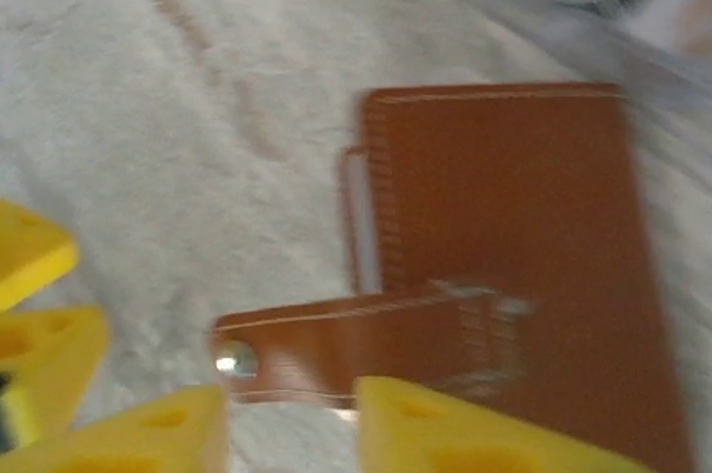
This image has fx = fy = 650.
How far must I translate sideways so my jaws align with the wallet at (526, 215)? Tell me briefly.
For the wallet at (526, 215): 2.0 inches to the right.
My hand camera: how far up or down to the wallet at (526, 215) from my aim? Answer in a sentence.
Go 0.1 inches up.
